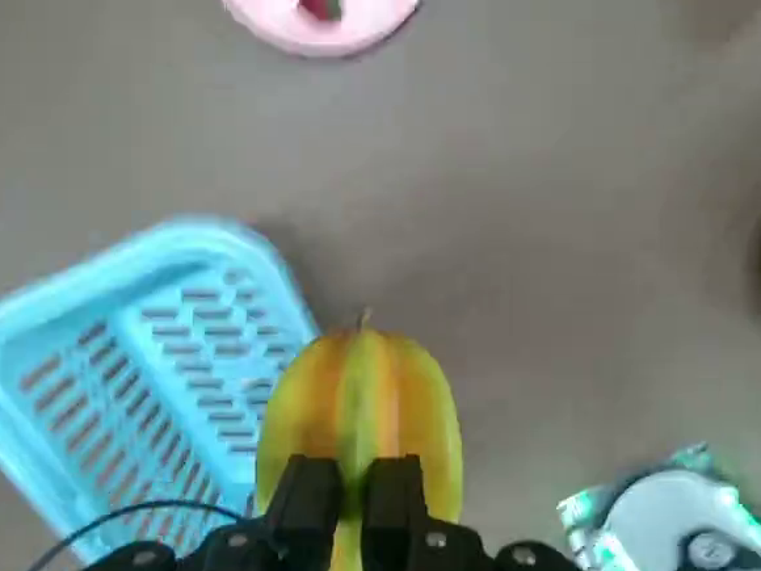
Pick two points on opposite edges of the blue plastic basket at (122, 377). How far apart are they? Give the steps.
Physical span ≈ 23.7 cm
Edges: (0, 466), (310, 318)
Span in pixels = √((310 − 0)² + (466 − 318)²) = 344 px
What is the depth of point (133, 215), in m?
0.467
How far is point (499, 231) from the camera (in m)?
0.505
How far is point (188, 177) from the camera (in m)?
0.461
